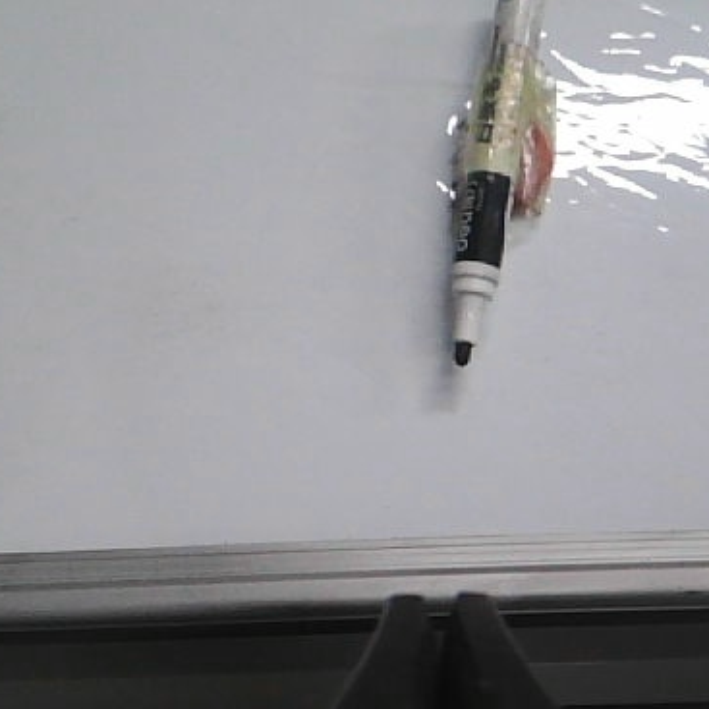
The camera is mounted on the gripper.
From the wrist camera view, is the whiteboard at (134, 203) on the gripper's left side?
Yes
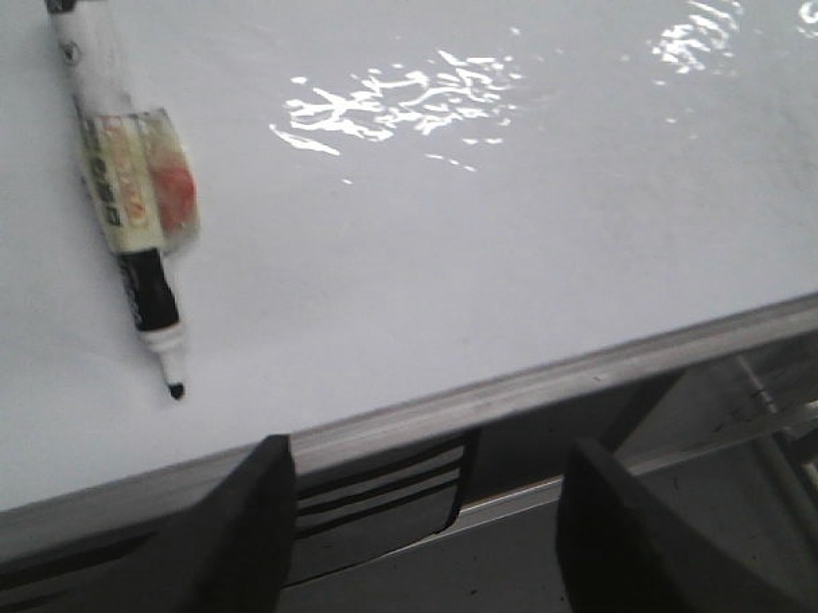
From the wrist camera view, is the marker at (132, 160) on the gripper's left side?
Yes
